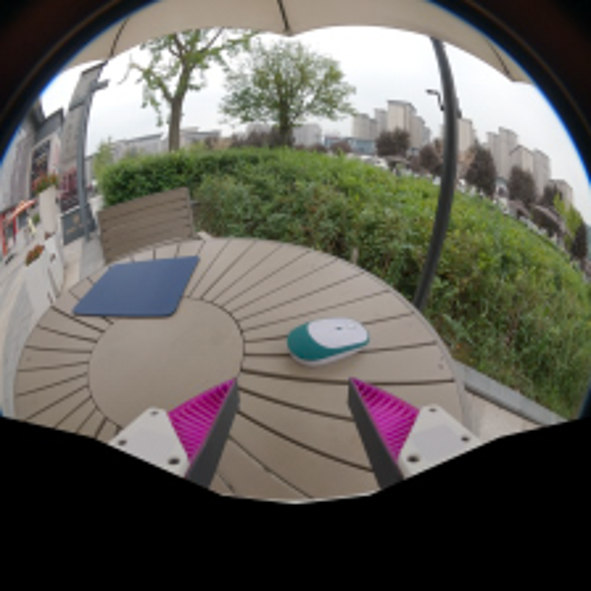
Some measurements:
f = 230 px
[request] So how far away from us is the spot at [270, 360] in this picture? A rough figure will do. Tell me briefly.
[reply] Looks like 260mm.
[request] So how far away from us is the spot at [162, 423] in this picture? A rough figure will do. Tell me briefly.
[reply] Looks like 82mm.
[request] So how far away from us is the spot at [410, 238] in this picture? A rough figure will do. Tell me briefly.
[reply] Looks like 1271mm.
[request] So how far away from us is the spot at [428, 259] in this picture? A rough figure will do. Tell me briefly.
[reply] Looks like 676mm.
